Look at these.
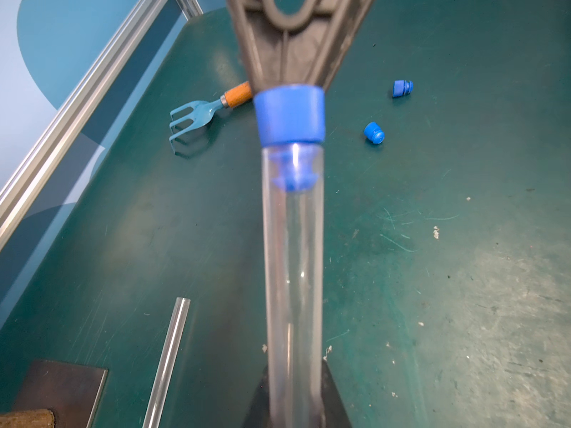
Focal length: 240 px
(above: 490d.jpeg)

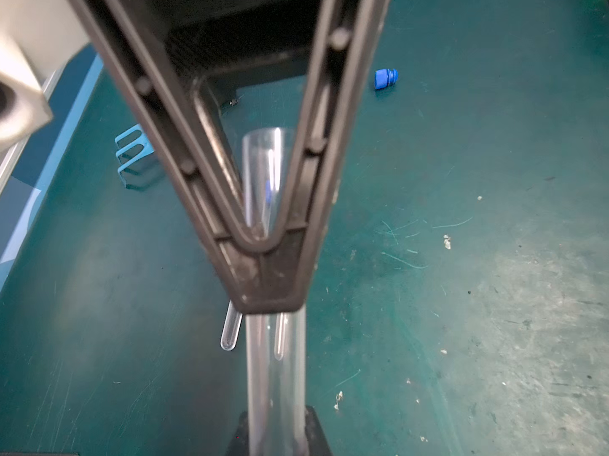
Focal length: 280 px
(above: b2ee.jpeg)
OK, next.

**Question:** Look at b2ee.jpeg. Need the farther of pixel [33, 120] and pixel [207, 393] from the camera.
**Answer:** pixel [207, 393]

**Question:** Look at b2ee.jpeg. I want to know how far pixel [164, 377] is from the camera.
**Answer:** 239 mm

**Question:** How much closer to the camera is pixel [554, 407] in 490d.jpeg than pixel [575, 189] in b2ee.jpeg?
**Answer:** 87 mm

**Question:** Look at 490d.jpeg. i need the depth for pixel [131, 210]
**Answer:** 376 mm

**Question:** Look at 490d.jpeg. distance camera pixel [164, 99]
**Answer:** 495 mm

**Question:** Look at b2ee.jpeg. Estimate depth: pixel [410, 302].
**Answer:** 218 mm

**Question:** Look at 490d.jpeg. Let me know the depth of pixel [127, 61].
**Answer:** 507 mm

